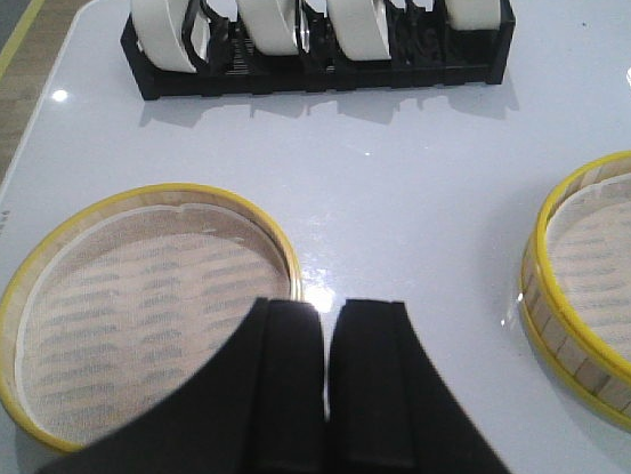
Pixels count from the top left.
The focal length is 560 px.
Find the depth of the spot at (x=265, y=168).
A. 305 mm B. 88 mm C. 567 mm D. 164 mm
C.
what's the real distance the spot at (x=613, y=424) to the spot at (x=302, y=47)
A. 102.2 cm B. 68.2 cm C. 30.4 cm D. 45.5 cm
D.
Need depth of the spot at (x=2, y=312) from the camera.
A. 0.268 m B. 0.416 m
B.
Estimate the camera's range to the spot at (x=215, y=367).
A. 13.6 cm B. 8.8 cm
B.
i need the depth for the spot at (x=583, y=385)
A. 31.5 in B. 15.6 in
B.
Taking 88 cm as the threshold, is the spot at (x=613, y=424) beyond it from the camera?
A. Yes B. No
B.
